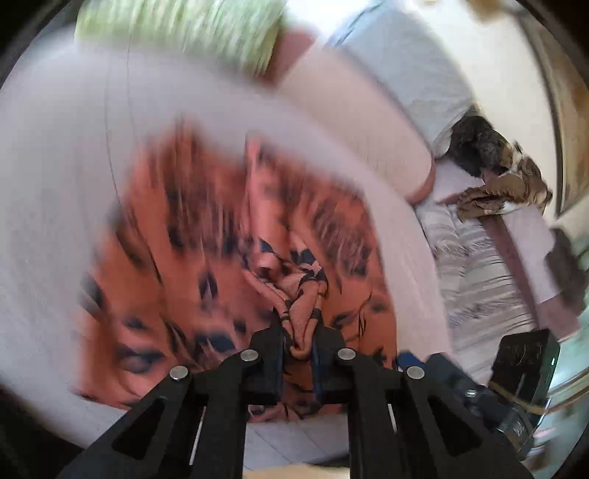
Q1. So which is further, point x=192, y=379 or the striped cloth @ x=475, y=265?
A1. The striped cloth @ x=475, y=265

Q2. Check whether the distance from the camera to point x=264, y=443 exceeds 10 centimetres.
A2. Yep

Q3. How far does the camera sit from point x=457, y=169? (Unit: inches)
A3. 27.0 inches

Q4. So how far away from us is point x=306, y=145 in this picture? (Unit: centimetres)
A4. 46.4 centimetres

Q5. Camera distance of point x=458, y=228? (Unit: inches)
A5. 24.8 inches

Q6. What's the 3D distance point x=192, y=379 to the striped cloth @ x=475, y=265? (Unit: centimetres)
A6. 74.8 centimetres

